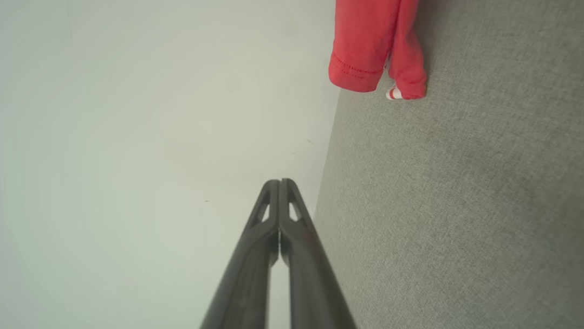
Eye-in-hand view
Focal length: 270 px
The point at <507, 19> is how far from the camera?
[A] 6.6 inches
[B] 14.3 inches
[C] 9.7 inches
[A] 6.6 inches
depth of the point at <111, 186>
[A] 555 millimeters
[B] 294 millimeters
[A] 555 millimeters
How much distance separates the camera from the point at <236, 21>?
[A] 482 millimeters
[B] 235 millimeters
[A] 482 millimeters
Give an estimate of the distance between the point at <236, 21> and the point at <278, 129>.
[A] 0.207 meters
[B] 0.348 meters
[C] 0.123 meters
[A] 0.207 meters
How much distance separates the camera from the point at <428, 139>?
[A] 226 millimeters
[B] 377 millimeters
[A] 226 millimeters
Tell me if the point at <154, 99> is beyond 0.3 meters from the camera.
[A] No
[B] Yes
[B] Yes
